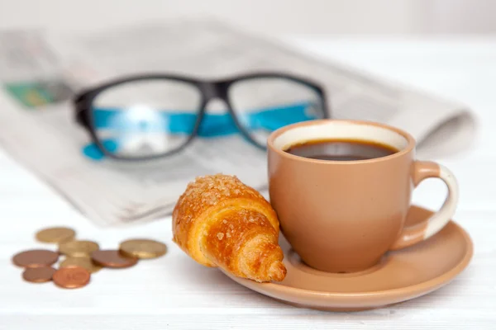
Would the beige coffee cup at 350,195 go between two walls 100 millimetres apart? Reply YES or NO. YES.
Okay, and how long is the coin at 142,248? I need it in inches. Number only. 0.9
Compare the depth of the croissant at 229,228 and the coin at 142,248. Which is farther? coin
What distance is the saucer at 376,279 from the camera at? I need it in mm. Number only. 473
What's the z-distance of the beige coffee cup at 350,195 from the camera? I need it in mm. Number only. 460
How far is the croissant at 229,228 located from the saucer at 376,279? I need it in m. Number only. 0.072
